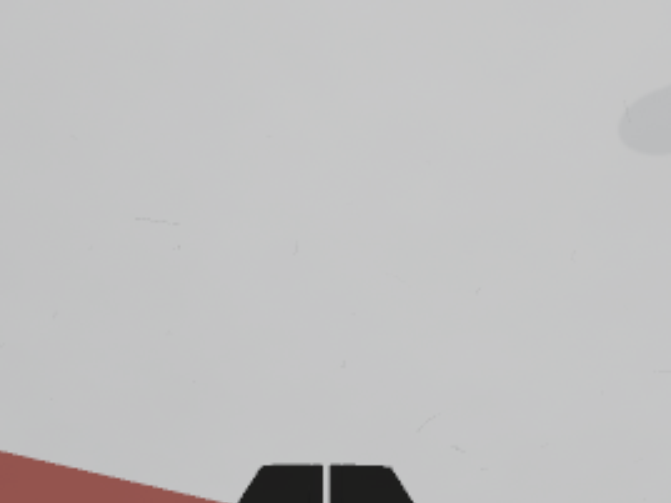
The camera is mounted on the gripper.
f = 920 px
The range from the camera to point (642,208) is 238 mm.
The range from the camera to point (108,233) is 242 mm.
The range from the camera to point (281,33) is 205 mm.
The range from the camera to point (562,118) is 220 mm.
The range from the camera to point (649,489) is 312 mm.
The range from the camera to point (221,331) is 265 mm.
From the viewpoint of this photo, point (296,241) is 244 mm away.
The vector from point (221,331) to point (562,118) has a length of 112 mm.
